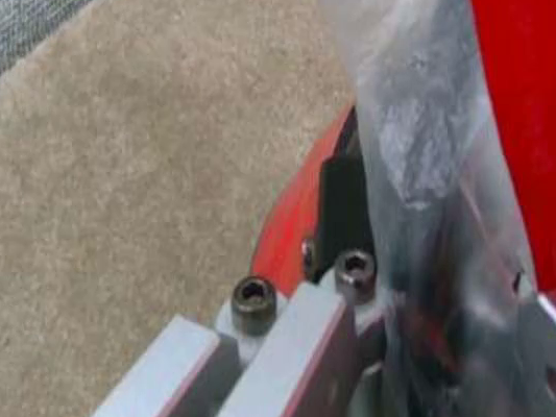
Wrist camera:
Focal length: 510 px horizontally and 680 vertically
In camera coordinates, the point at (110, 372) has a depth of 365 millimetres.
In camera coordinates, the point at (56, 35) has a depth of 450 millimetres.
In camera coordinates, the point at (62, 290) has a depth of 377 millimetres.
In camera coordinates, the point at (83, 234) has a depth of 393 millimetres.
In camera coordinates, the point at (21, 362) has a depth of 355 millimetres.
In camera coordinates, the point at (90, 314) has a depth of 375 millimetres.
